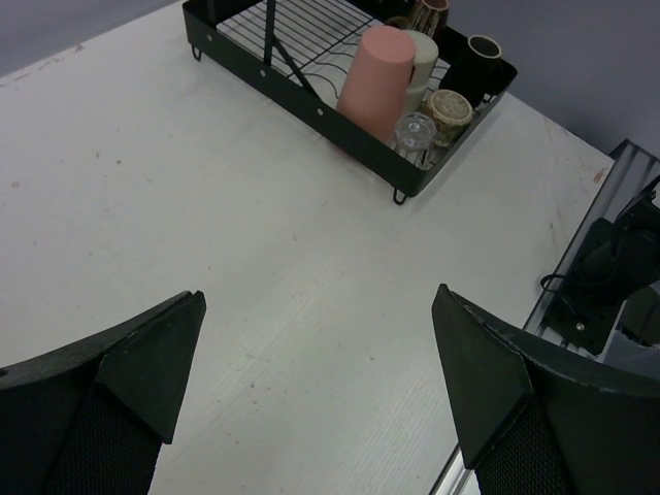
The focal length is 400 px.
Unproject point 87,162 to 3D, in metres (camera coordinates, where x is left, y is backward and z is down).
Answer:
(0.295, -0.471, -0.105)

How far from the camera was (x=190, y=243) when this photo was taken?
1.458 ft

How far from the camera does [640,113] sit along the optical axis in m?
0.617

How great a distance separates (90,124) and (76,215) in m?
0.136

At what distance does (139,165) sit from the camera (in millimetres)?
481

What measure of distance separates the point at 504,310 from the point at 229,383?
319 mm

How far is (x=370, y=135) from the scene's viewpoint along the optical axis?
0.466 meters

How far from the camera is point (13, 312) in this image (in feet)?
1.247

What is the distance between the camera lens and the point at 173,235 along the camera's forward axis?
446mm

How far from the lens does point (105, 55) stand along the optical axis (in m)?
0.558

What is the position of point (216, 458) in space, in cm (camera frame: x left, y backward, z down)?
(10.6, -35.2, 18.3)

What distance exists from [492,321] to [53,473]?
105 millimetres

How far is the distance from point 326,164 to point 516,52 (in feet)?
1.352

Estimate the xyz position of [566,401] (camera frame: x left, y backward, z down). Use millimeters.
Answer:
(-41, -70, 27)

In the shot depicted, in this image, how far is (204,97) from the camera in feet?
1.804

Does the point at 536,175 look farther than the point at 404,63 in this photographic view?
Yes

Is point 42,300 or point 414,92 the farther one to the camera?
point 414,92

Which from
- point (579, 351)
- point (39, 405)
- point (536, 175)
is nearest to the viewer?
point (39, 405)

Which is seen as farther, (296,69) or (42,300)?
(296,69)

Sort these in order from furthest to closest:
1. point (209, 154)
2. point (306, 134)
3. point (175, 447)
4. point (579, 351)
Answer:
point (306, 134) → point (209, 154) → point (579, 351) → point (175, 447)

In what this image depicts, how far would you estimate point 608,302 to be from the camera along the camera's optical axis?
475mm

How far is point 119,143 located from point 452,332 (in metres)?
0.499

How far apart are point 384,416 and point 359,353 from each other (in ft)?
0.214
